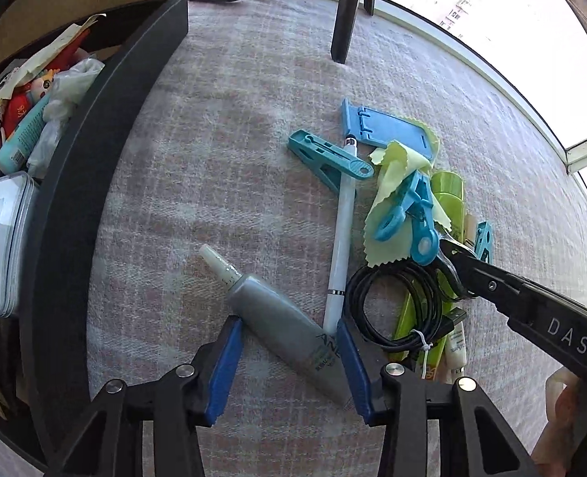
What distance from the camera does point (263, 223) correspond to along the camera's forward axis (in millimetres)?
136

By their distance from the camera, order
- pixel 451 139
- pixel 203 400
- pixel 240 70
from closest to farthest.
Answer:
1. pixel 203 400
2. pixel 240 70
3. pixel 451 139

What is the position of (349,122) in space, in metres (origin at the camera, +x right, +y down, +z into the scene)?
(0.039, -0.081, 0.157)

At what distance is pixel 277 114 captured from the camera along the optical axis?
155mm

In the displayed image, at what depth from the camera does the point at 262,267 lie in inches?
5.14

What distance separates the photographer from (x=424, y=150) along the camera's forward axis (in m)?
0.169

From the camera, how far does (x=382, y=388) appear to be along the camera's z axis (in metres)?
0.066

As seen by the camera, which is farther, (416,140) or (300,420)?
(416,140)

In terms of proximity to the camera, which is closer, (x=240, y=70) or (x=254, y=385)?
(x=254, y=385)

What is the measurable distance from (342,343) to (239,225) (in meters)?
0.079

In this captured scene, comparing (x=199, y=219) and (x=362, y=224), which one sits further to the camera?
(x=362, y=224)

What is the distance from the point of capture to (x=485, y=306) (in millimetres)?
162

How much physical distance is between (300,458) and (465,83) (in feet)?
1.529

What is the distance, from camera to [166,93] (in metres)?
0.143

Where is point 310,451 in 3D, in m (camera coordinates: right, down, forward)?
(0.011, 0.127, 0.110)

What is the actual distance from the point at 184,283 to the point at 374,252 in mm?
99

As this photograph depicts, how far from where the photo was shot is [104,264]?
0.111m

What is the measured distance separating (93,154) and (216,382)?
126 millimetres

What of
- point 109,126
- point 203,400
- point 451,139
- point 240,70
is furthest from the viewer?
point 451,139

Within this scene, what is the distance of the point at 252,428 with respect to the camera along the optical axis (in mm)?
108

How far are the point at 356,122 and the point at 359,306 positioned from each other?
0.417 ft

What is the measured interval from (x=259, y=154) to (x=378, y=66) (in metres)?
0.172

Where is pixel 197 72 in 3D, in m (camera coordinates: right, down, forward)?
(-0.073, -0.130, 0.152)
